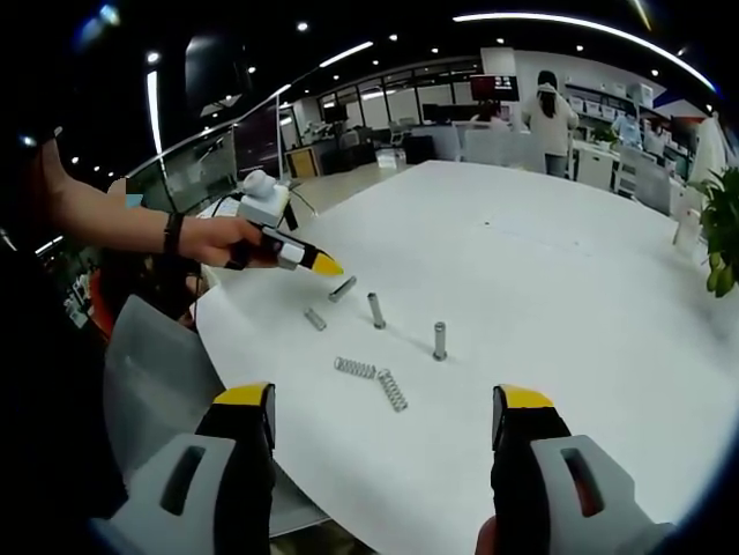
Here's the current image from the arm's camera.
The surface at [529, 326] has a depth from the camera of 0.283 meters.
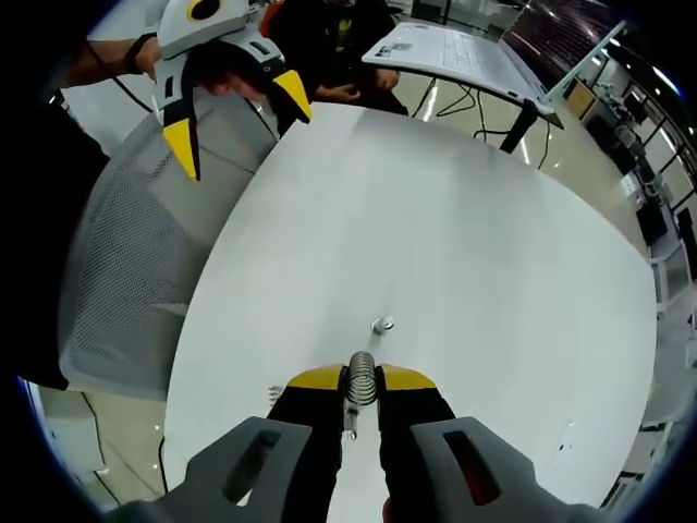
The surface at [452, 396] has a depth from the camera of 0.206 meters.
